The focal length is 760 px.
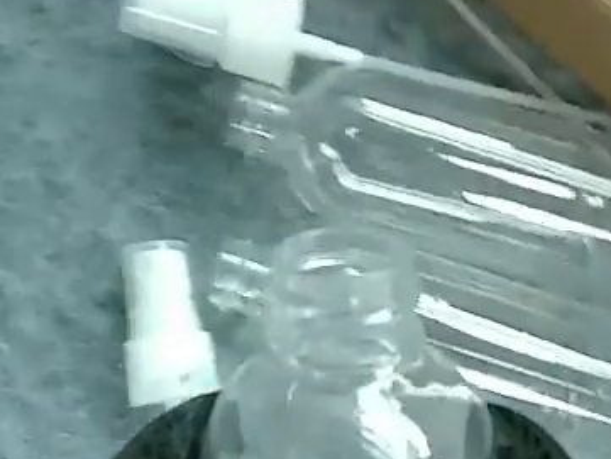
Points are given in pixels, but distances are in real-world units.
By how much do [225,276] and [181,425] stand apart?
0.107 meters

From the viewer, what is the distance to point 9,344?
0.211 meters

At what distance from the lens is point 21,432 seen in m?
0.208

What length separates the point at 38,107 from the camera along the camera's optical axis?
0.221 m

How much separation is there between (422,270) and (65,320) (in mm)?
100

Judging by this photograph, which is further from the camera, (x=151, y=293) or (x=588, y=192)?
(x=588, y=192)

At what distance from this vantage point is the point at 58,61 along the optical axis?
0.223 metres

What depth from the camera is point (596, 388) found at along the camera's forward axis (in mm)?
216

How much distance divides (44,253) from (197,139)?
2.03 inches

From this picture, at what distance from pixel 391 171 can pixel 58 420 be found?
0.375 ft

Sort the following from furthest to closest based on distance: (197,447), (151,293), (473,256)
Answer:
(473,256) → (151,293) → (197,447)

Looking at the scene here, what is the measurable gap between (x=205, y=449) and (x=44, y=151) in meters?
0.134

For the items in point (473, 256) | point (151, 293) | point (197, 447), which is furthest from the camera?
point (473, 256)

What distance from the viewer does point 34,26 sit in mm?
224

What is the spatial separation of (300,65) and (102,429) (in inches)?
4.55

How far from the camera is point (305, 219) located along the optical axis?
0.219 meters

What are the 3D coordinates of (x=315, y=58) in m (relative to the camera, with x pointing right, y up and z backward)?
(0.003, 0.046, -0.208)

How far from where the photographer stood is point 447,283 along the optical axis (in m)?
0.218

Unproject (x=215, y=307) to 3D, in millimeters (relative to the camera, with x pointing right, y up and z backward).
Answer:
(-25, -22, -215)

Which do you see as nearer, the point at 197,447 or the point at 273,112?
the point at 197,447

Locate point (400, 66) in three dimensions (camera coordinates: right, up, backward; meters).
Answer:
(0.028, 0.048, -0.226)

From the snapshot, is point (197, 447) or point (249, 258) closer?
point (197, 447)

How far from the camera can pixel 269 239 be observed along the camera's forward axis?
218 mm
